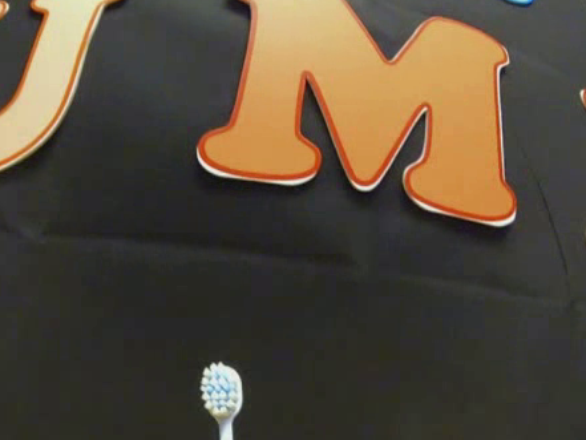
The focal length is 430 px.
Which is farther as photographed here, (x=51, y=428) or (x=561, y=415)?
(x=561, y=415)

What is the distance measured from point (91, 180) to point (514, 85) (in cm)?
59.5

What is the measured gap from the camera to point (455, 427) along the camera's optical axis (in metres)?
0.47

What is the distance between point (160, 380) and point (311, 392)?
0.17 meters

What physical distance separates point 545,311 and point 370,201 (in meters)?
0.31

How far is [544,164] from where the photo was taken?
54.4 centimetres

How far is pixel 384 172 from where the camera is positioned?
46.8cm

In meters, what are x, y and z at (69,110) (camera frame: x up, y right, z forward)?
(0.148, -0.231, 0.407)

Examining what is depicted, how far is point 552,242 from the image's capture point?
52.4 cm

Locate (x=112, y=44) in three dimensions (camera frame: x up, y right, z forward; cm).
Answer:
(24.6, -19.3, 42.9)

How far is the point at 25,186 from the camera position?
15.18 inches

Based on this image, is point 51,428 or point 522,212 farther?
point 522,212

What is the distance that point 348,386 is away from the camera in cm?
43.6

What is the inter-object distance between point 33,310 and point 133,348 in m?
0.12

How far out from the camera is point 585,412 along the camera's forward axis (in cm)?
52.9

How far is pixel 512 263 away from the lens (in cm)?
50.4

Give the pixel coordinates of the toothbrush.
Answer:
[222, 432]
